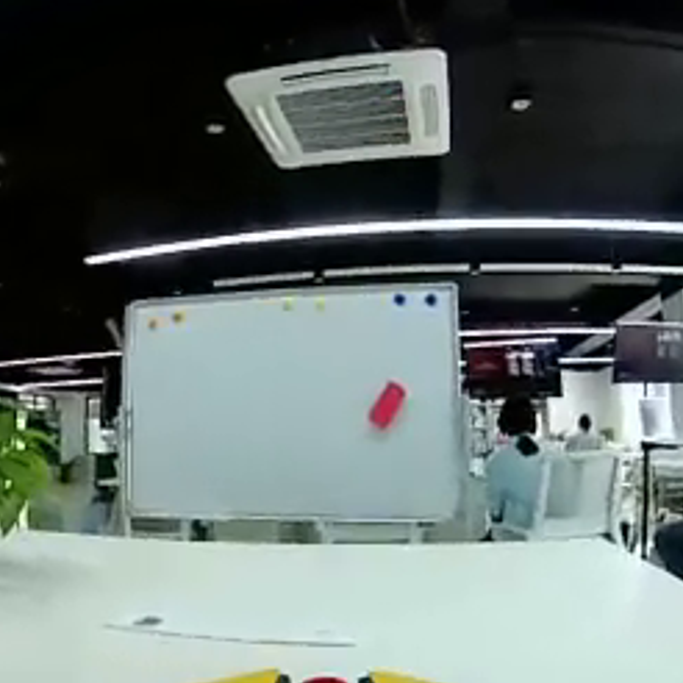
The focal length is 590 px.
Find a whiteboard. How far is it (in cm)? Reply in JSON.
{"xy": [248, 387], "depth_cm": 151.8}
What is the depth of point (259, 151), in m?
3.23
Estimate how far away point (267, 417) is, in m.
1.50
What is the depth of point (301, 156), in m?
2.92
